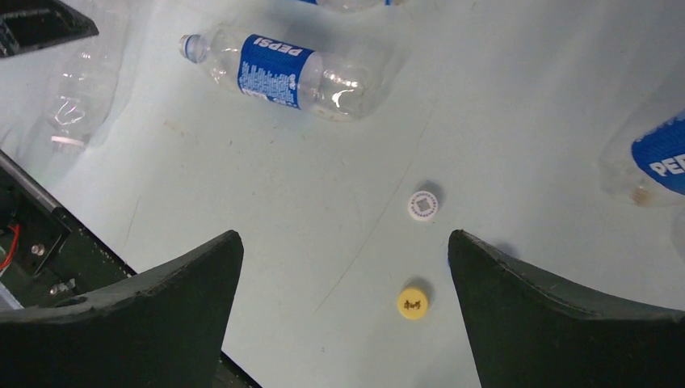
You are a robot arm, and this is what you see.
Looking at this photo, what's the depth of the yellow cap at (412, 299)?
[A] 96.9cm
[B] 56.8cm
[C] 33.3cm
-> C
Robot, how far forward along the gripper's pointing direction is the bottle at (303, 78) from your fingertips?
[A] 13.9cm
[B] 36.5cm
[C] 22.5cm
-> C
Determine whether the gripper is lined up with the bottle at (303, 78) to a tolerance of 3cm.
[A] Yes
[B] No
-> B
Lateral shift needed to align the end effector with the yellow cap at (412, 299)?
[A] left by 6.5cm
[B] right by 6.5cm
-> B
Where does the white cap at (422, 206) sit laterally compared with the fingertips?
[A] left by 7.7cm
[B] right by 7.7cm
-> B
